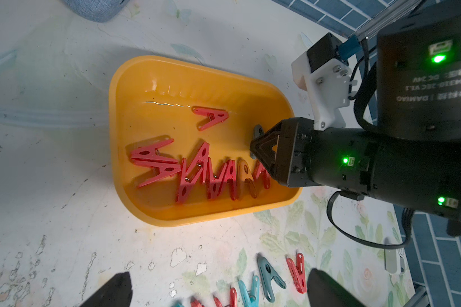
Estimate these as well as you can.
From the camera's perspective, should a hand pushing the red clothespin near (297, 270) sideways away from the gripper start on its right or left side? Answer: Left
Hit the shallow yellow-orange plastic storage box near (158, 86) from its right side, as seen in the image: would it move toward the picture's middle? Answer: No
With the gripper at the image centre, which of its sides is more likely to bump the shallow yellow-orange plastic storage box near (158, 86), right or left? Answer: Left
